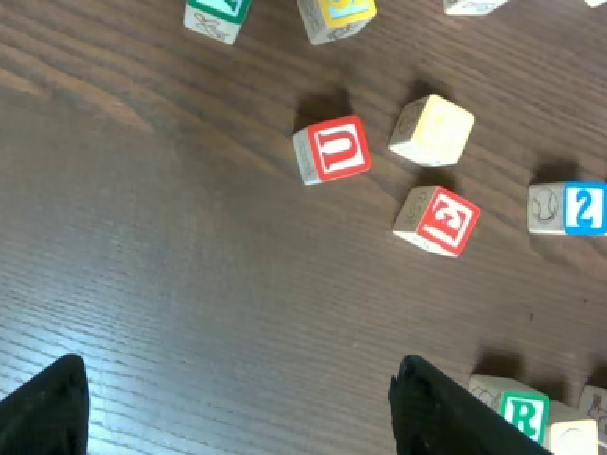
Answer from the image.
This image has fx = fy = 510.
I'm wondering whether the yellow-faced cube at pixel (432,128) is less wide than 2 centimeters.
no
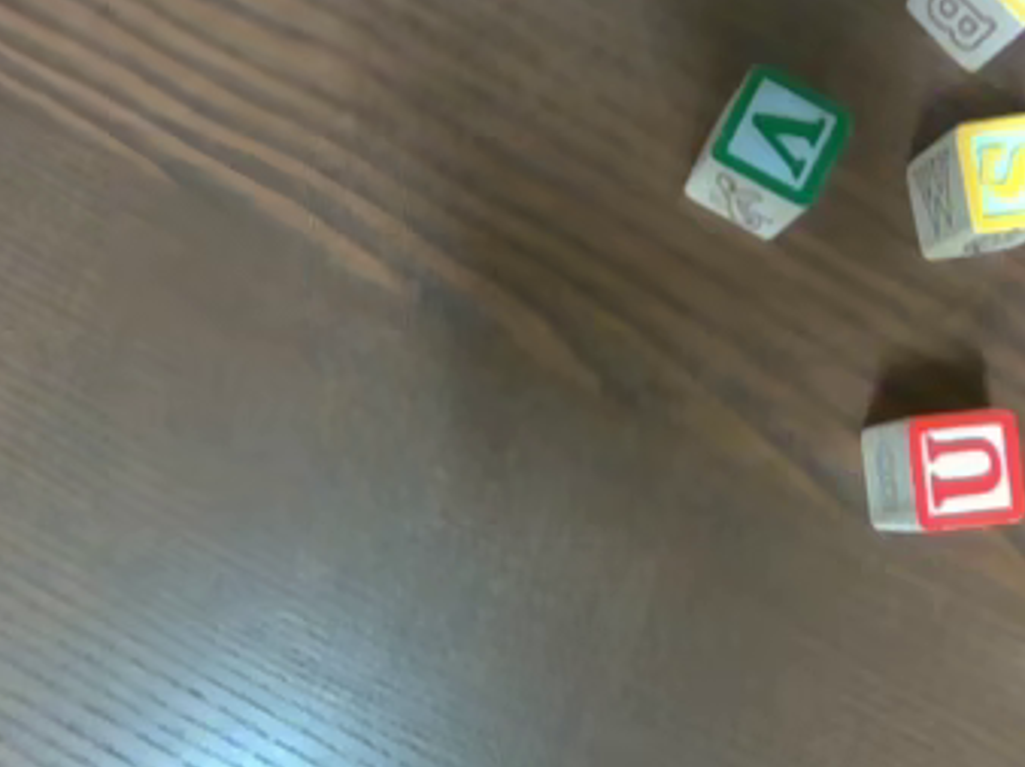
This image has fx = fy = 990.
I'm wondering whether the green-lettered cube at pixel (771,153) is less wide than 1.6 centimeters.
no
